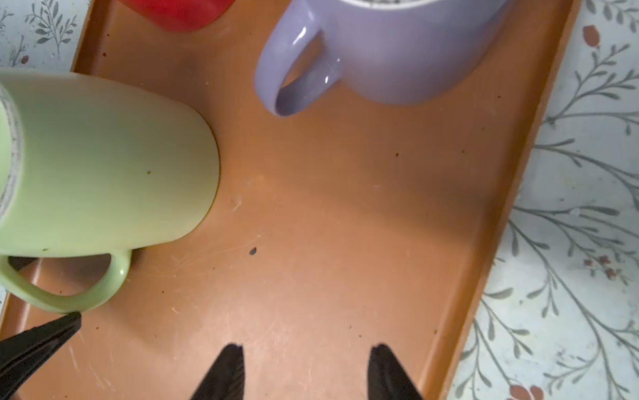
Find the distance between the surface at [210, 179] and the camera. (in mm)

Around 195 mm.

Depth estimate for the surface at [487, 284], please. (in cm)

Around 17 cm.

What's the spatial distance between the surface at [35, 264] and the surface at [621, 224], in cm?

Around 34 cm.

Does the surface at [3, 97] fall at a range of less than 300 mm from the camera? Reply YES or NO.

YES.

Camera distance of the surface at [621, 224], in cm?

Around 16 cm.

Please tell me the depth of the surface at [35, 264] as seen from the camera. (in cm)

Around 24 cm.

